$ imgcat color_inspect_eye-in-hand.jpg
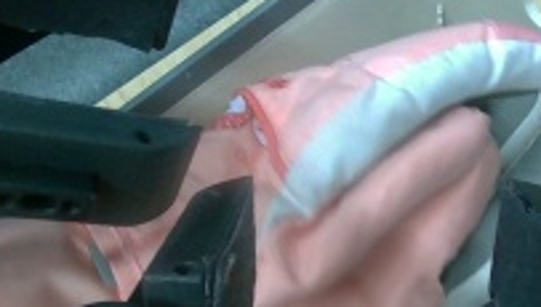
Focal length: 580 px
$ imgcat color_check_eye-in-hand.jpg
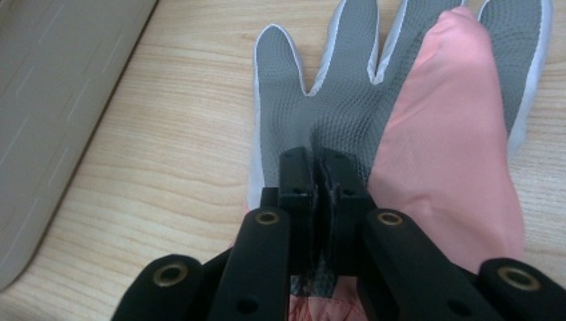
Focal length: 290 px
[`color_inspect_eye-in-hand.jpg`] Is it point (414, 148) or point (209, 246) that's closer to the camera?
point (209, 246)
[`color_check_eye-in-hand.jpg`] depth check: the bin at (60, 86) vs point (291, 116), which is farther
bin at (60, 86)
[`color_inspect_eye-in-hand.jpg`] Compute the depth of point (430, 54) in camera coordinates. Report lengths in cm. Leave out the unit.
16.7
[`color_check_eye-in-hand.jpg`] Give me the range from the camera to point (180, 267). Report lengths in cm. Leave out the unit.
5.8
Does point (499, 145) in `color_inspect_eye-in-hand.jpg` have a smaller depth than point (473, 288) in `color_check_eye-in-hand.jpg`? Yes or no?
no
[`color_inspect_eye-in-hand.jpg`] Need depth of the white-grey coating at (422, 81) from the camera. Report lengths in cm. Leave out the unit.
16.2
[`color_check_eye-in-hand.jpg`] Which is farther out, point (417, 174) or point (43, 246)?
point (43, 246)
